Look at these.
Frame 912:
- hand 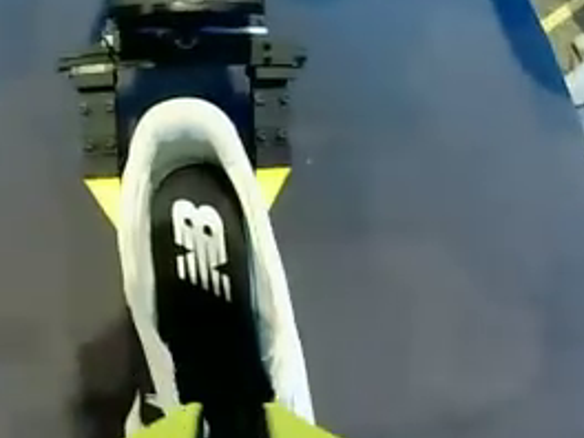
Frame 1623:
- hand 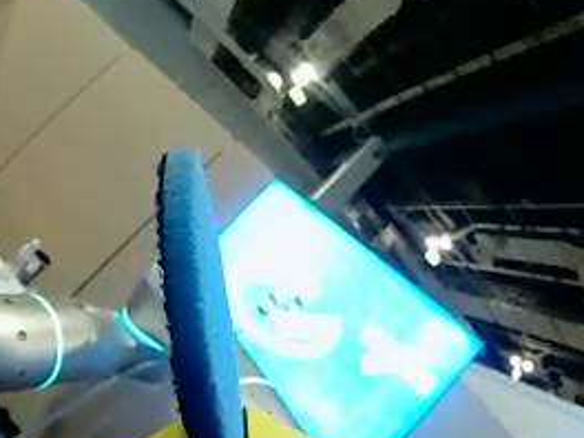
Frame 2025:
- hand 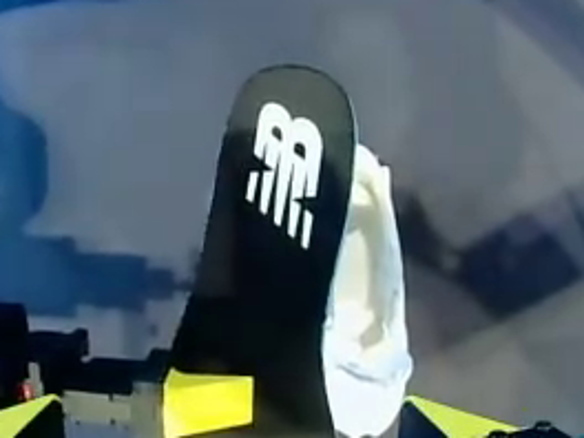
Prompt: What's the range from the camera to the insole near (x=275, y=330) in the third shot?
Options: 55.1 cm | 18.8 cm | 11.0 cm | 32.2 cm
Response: 18.8 cm

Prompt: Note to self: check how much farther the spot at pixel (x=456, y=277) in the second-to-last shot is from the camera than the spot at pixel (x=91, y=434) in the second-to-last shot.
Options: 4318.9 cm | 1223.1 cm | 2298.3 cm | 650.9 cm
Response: 650.9 cm

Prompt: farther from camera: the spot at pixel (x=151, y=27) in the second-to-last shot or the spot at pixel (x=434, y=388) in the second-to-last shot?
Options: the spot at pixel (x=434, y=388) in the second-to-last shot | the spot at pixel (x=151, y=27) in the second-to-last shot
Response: the spot at pixel (x=151, y=27) in the second-to-last shot

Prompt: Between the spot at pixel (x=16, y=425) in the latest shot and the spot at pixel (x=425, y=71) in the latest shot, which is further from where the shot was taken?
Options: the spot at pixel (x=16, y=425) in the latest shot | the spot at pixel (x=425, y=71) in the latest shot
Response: the spot at pixel (x=425, y=71) in the latest shot

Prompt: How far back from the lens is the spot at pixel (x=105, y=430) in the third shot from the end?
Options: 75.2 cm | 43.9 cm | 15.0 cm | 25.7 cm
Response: 25.7 cm

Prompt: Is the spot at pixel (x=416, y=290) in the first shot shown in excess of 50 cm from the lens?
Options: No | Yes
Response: No

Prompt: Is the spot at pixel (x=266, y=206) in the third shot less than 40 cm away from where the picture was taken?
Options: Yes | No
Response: Yes

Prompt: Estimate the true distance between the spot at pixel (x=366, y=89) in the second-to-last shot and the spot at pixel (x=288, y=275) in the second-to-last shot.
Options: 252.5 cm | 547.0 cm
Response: 547.0 cm

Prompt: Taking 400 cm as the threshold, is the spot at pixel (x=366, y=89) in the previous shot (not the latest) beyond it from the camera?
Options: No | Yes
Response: Yes

